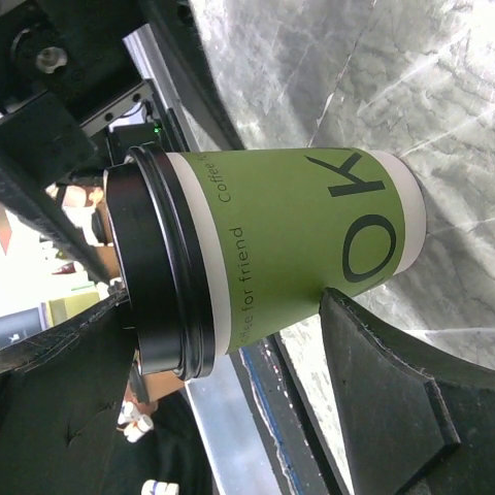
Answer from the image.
Q1. So how far away from us is the green paper cup seen at <232, 239> in this picture?
A1. Roughly 124 mm.

